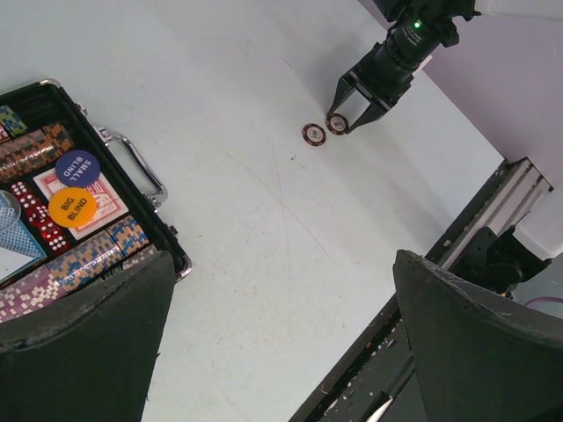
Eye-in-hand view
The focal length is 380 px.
How far does the orange button sit to either side of the jaws?
24.0 centimeters to the left

Project the fingertip-to-orange button vector onto the approach axis: how long is it?
Approx. 19.7 centimeters

